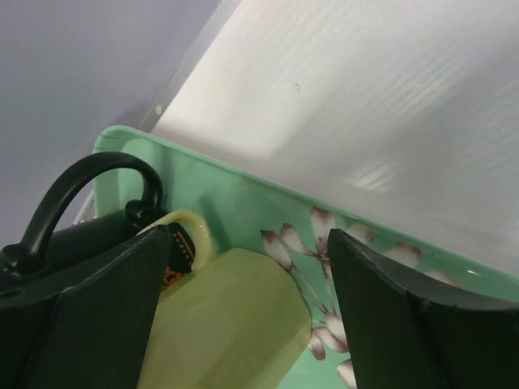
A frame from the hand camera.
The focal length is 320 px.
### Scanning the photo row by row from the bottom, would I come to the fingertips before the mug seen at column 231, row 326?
No.

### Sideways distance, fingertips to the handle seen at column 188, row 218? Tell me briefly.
Just about 38 mm to the left.

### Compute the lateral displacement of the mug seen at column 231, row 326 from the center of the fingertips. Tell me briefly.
Estimate: 7 mm to the left.

